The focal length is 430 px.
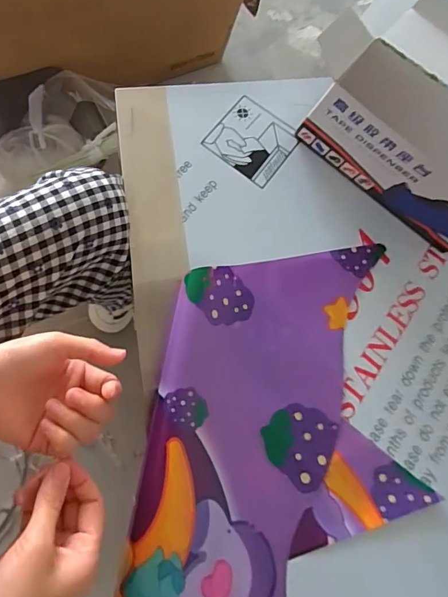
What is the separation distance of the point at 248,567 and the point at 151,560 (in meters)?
0.094

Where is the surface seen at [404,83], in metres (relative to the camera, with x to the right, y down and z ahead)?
(0.178, -0.231, 0.472)

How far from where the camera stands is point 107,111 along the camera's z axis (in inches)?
31.78

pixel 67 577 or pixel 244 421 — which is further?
pixel 244 421

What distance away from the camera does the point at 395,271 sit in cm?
53.8

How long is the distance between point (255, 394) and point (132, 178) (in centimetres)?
26.2

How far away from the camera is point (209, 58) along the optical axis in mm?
995

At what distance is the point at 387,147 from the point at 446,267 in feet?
0.537

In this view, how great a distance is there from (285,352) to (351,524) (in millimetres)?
154

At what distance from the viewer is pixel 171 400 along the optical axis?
16.42 inches

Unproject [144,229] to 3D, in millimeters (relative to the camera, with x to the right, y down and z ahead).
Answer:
(-93, -83, 474)

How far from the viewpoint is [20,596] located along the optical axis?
0.910ft

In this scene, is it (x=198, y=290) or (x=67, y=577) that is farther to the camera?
(x=198, y=290)

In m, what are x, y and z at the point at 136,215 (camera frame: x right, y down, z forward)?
(-0.103, -0.099, 0.475)

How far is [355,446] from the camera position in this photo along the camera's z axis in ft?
1.609

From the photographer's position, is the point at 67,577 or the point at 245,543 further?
the point at 245,543

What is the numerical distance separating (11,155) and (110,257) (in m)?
0.600

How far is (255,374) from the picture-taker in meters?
0.470

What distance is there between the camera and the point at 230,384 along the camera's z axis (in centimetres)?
45.2

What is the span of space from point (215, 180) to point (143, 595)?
389 mm

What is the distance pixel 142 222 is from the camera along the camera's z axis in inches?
18.69
